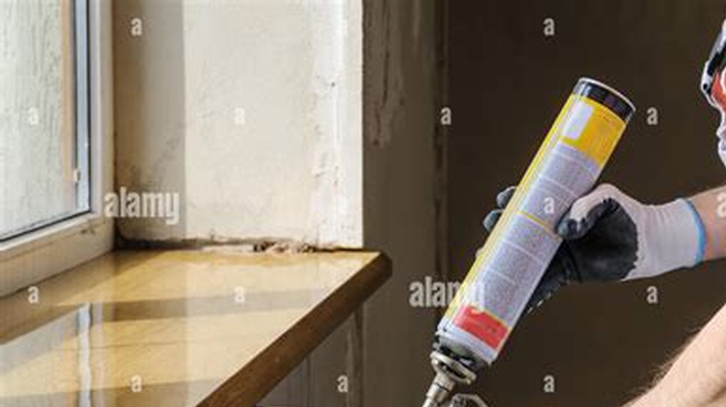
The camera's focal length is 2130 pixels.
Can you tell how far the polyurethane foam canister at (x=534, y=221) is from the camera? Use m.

1.88 m

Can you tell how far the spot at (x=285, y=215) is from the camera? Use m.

2.29 m

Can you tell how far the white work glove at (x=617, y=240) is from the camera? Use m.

2.14 m

